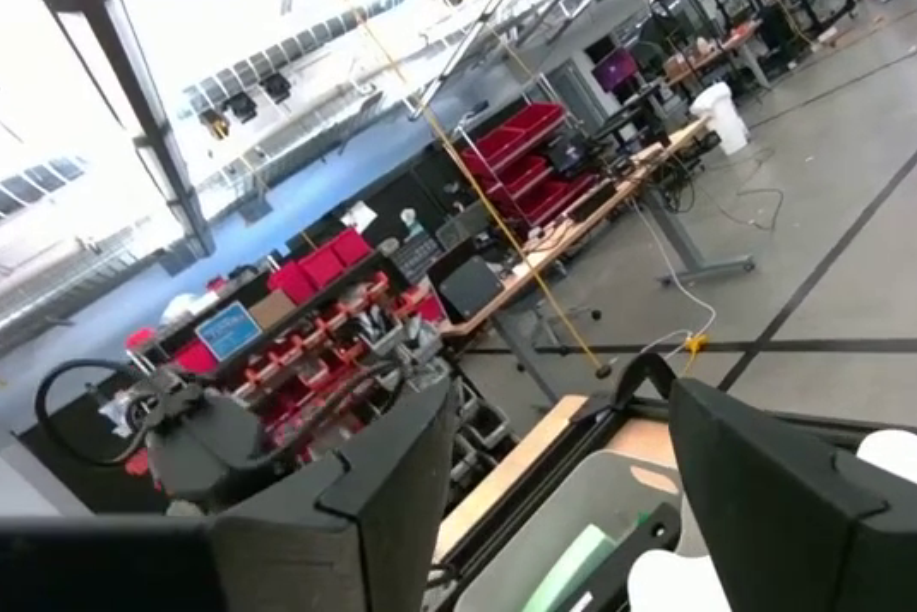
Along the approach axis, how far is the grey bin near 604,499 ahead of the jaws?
Looks like 32.4 centimetres.

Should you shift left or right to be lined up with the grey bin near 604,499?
Right, as far as I can tell.

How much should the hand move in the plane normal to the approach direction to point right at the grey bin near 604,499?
It's 7.9 centimetres right and 29.4 centimetres down in the gripper's frame.

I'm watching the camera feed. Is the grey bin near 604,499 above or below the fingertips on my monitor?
In the picture, the grey bin near 604,499 is below the fingertips.

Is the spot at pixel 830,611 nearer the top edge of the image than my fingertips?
No.

